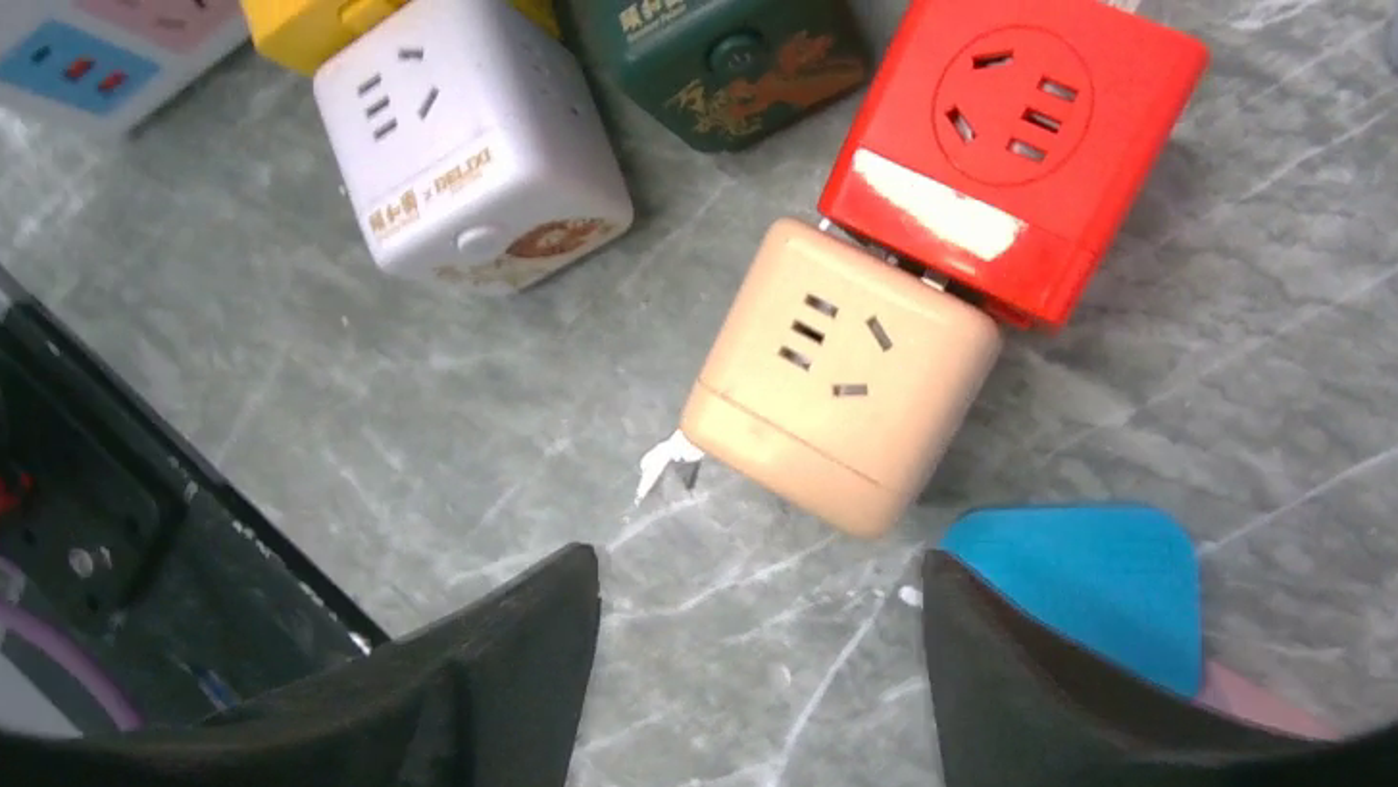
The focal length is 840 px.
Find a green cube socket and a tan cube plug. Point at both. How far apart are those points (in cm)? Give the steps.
Green cube socket: pixel (725, 66), depth ≈ 19.3 cm
Tan cube plug: pixel (850, 356), depth ≈ 18.1 cm
Gap in the image plane ≈ 7.4 cm
Depth gap = 19.3 − 18.1 = 1.2 cm
Straight-line distance = √(gap in the image plane² + depth gap²) = √(7.4² + 1.2²) = 7.5 cm
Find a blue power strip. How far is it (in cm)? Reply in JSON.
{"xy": [64, 66], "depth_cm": 26.8}
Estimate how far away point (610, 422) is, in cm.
26.4
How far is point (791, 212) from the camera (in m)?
0.241
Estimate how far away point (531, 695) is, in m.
0.103
